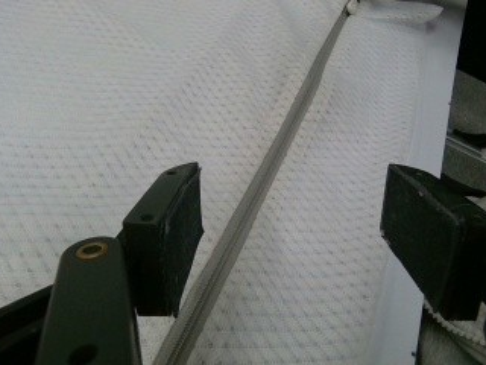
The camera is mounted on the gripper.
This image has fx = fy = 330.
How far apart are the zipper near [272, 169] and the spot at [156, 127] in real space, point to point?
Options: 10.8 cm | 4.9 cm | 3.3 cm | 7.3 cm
7.3 cm
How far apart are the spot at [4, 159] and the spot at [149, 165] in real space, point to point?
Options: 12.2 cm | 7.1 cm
7.1 cm
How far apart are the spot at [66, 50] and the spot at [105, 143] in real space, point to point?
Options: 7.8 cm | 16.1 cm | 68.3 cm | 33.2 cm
7.8 cm
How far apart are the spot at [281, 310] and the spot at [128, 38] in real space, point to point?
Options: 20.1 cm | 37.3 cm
20.1 cm
